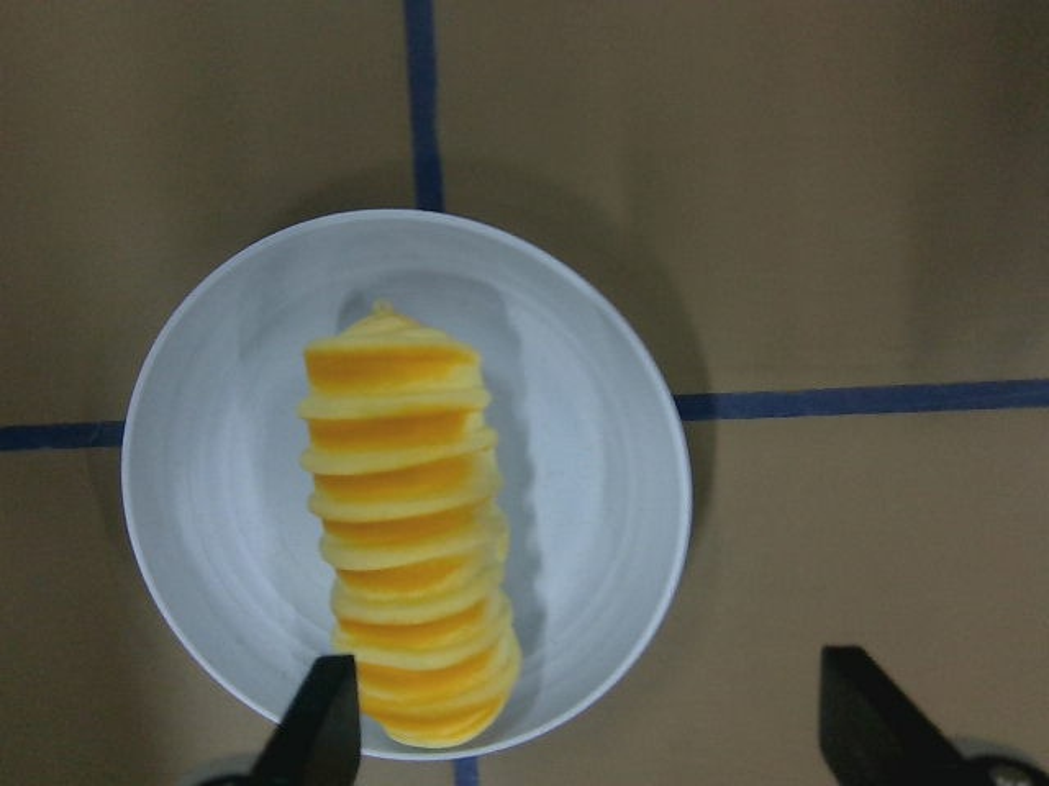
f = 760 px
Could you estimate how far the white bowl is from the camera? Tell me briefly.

It's roughly 285 millimeters from the lens.

